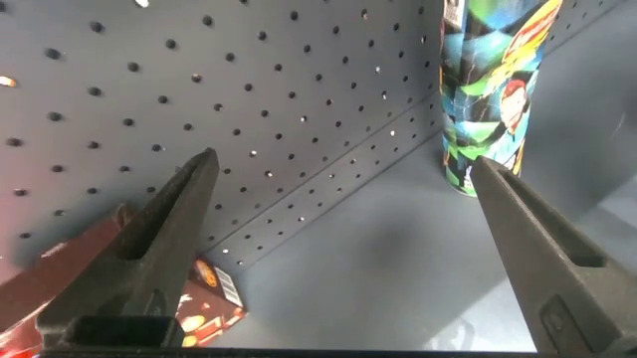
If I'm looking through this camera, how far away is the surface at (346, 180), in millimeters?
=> 316 mm
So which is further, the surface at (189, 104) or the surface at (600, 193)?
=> the surface at (600, 193)
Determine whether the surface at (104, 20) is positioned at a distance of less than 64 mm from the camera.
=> no
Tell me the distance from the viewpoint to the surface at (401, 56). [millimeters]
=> 269 mm
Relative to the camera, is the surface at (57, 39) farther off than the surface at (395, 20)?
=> no
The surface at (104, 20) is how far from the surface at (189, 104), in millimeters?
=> 59 mm
